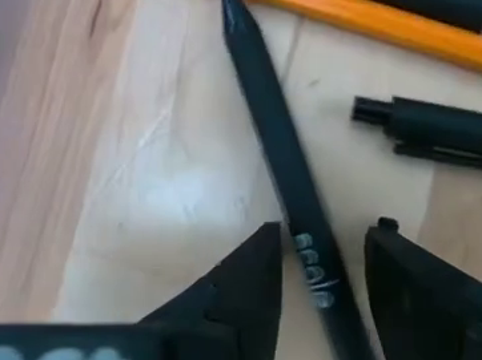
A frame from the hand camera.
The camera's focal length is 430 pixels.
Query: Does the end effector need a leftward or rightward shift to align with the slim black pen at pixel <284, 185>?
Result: left
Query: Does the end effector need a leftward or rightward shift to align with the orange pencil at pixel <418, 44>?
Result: right
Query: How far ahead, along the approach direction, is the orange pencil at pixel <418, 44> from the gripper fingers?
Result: 0.8 centimeters
